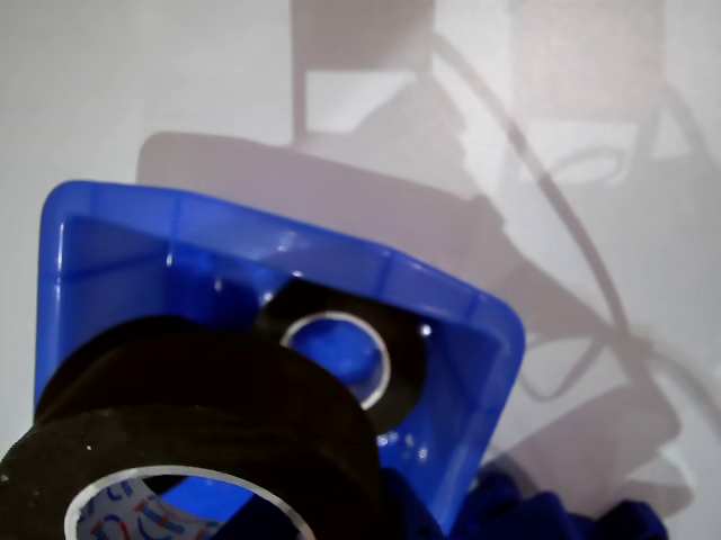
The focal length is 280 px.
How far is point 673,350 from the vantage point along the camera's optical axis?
0.527ft

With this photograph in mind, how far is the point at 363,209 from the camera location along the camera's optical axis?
0.160 metres

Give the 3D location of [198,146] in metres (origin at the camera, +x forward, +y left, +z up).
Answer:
(0.161, 0.089, 0.071)

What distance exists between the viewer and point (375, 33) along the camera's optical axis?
5.32 inches

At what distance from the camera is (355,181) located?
0.512 feet

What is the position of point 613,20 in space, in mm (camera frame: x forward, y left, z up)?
(123, -120, 115)

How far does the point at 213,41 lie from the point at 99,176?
0.109 meters

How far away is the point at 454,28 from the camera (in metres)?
0.131

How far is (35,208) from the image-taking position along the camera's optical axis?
0.613 feet

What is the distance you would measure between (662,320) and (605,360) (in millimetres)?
38

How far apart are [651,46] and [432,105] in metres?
0.103

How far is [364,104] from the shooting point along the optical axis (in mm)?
145

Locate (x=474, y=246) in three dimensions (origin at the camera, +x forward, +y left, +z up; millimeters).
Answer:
(158, -70, 13)

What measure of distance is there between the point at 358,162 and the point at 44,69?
0.198 m

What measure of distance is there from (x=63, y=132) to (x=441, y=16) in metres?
0.228

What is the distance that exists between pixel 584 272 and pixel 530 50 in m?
0.118

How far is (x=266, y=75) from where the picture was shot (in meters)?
0.147

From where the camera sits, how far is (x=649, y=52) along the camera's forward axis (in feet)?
0.411
